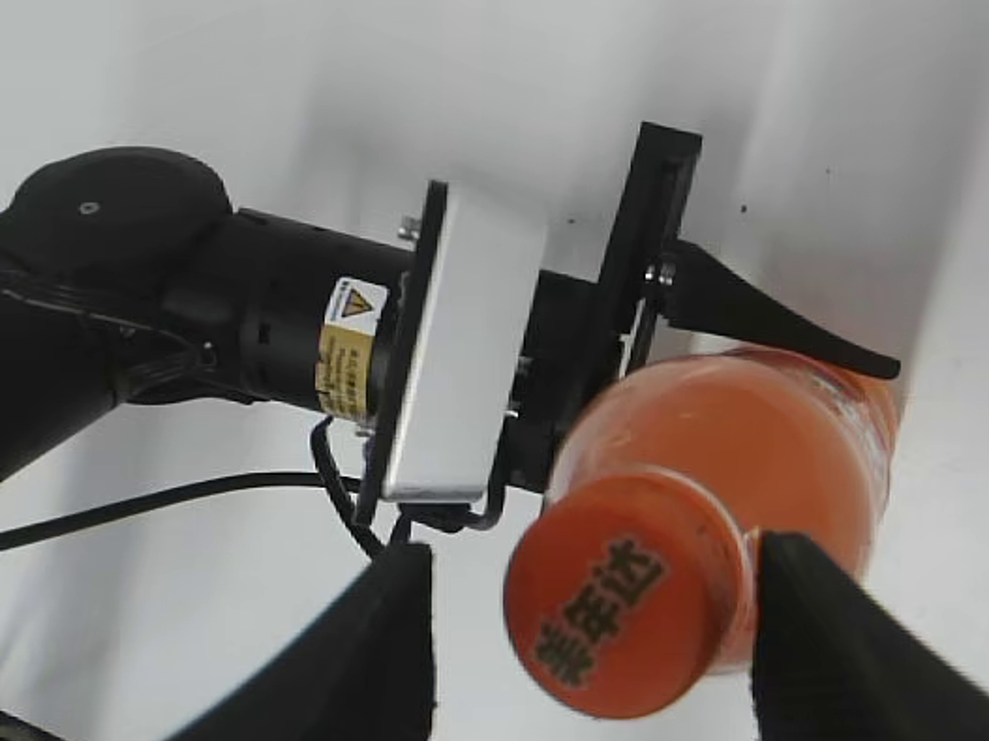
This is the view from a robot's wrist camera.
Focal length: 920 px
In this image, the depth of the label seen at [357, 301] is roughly 0.314 m.
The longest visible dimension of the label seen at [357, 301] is 0.051 m.
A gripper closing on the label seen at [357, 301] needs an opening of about 0.017 m.
